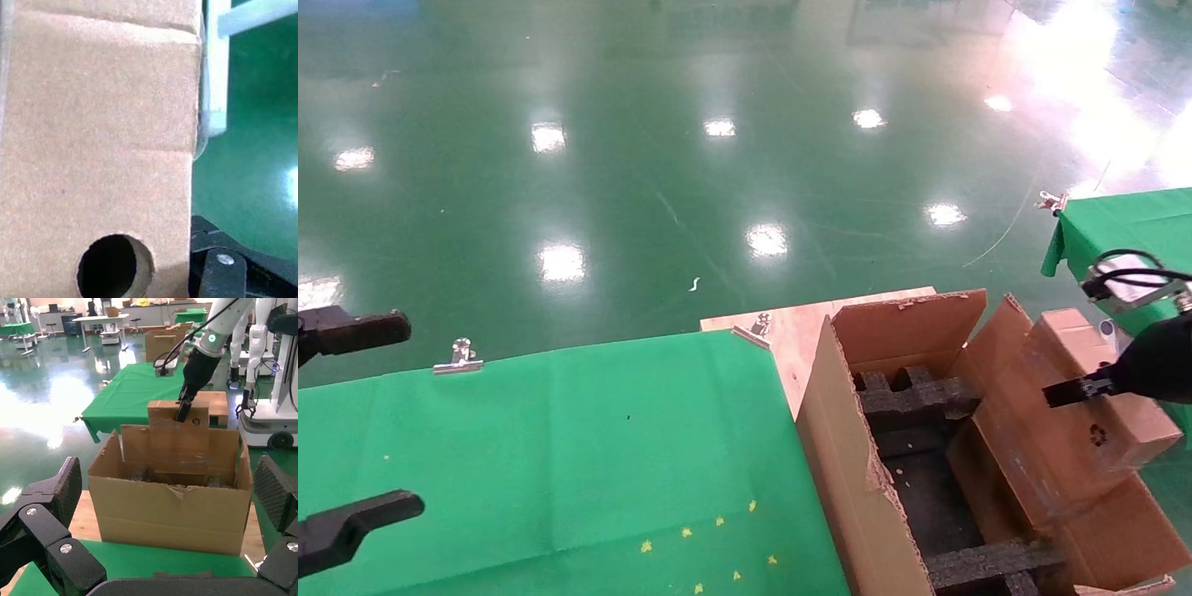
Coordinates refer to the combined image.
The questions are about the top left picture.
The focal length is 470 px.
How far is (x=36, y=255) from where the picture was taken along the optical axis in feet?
0.35

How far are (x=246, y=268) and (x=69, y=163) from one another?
5.2 cm

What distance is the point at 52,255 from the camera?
107 mm

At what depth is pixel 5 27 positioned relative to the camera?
0.340ft

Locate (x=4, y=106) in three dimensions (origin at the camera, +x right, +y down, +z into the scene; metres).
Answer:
(-0.033, -0.010, 0.103)

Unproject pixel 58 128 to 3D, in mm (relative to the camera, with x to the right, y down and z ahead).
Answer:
(-21, -5, 108)

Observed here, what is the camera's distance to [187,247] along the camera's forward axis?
12.1cm

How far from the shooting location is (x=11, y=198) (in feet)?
0.34

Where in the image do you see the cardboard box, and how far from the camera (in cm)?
(90, 200), 11.1 cm

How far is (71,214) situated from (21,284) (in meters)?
0.02

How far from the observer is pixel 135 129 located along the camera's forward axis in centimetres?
11.6

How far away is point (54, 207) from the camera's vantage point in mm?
108

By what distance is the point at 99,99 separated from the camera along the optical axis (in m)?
0.11

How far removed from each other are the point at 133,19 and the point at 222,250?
6.3 centimetres
